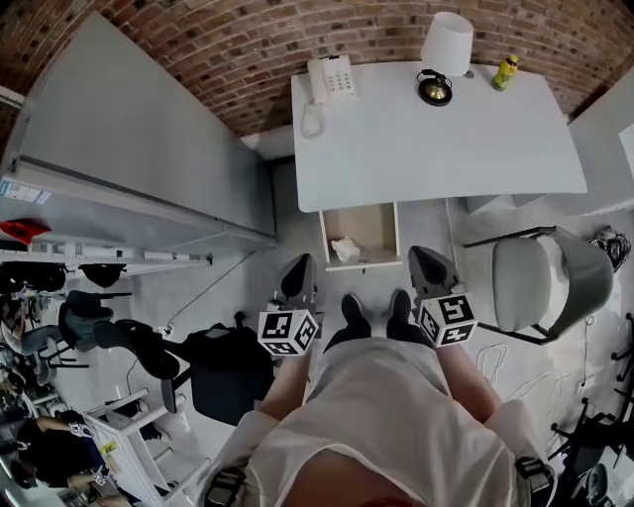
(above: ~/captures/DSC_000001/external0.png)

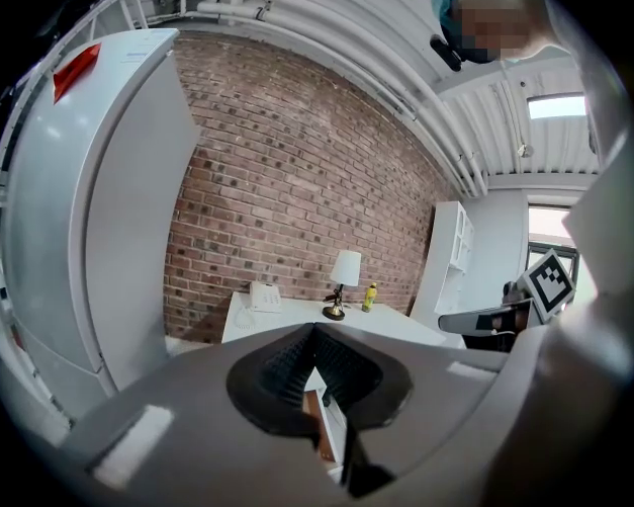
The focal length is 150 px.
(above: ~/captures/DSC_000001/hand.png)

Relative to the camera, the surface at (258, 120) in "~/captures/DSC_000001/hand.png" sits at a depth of sixty-six centimetres.
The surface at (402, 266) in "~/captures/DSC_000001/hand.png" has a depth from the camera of one hundred thirty-eight centimetres.
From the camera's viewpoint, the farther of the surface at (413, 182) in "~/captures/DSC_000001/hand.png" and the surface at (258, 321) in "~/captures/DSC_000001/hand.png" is the surface at (413, 182) in "~/captures/DSC_000001/hand.png".
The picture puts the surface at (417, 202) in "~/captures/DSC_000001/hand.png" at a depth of one hundred thirty-seven centimetres.
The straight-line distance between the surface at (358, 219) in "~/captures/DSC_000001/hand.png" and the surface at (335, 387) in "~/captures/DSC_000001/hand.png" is one hundred seven centimetres.
